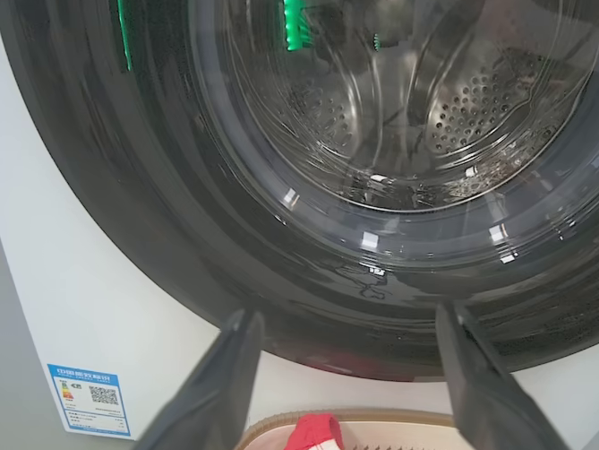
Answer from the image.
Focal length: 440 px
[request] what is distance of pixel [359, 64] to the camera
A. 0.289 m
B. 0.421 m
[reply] A
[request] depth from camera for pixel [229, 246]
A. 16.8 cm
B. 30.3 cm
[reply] B
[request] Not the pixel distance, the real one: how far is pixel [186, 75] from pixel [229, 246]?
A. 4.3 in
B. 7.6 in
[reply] A
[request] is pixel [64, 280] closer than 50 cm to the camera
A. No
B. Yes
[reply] B
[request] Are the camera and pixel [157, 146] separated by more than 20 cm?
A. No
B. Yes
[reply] B
